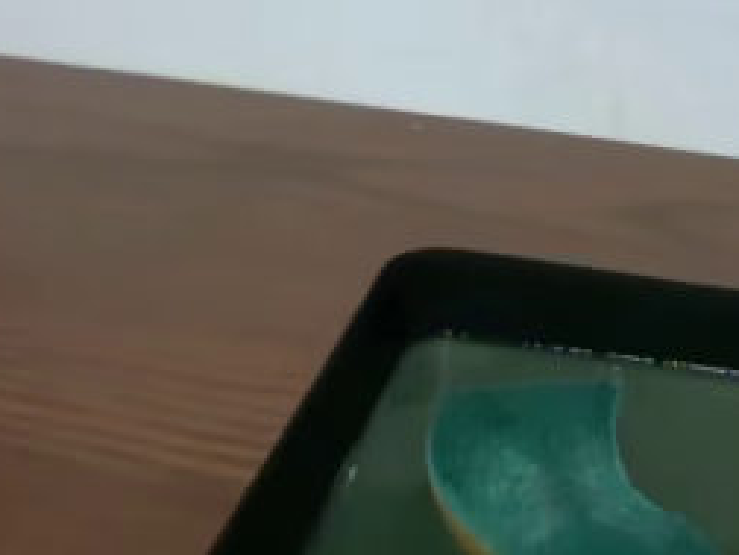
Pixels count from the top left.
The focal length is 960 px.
Between the point at x=538, y=365 and the point at x=127, y=227, how far is it in inches? Leave out the unit.
Answer:
8.9
The point at x=538, y=365 further away than the point at x=130, y=512?
Answer:
yes
Estimate the camera's range to the point at x=127, y=227. Report lengths in inches. Leave out the unit.
Answer:
19.9
The point at x=329, y=453 vs the point at x=121, y=400: is the first one nearer the camera?
Answer:
yes
Find the depth of the point at x=13, y=409. Report lengths in inches. Leave out the unit.
Answer:
15.2
Estimate depth: the point at x=423, y=356. Report lengths in inches. Leave out the unit.
Answer:
15.7
